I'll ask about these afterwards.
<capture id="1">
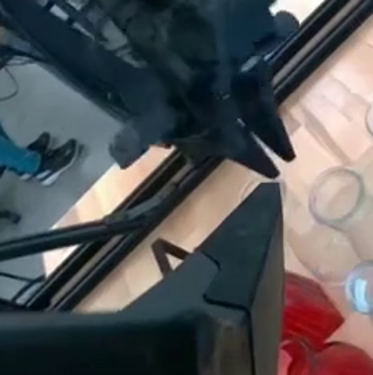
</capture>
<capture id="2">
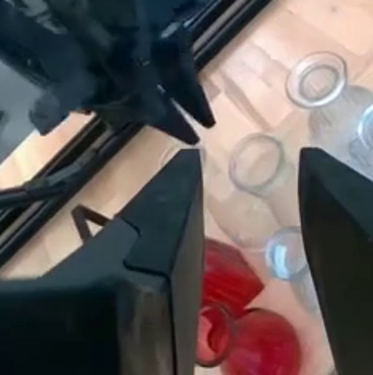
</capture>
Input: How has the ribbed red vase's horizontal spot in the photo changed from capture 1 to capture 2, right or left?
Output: left
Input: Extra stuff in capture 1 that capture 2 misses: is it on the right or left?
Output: left
